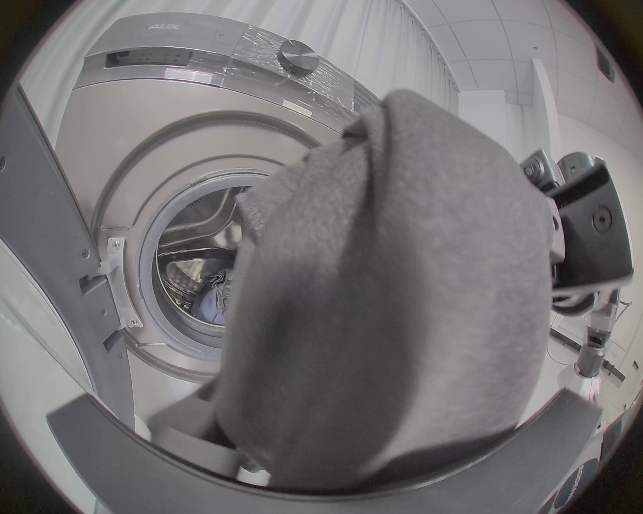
Q: Estimate how far from the lens the spot at (188, 328) is. Use millimetres.
A: Looks like 254 mm.
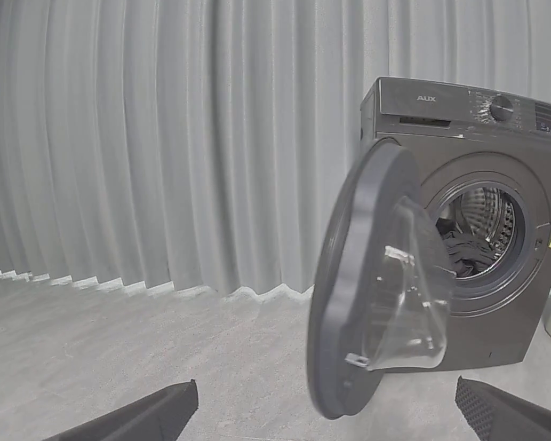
Q: Estimate how far from the lens the spot at (502, 340) is. Use millimetres.
A: Looks like 632 mm.
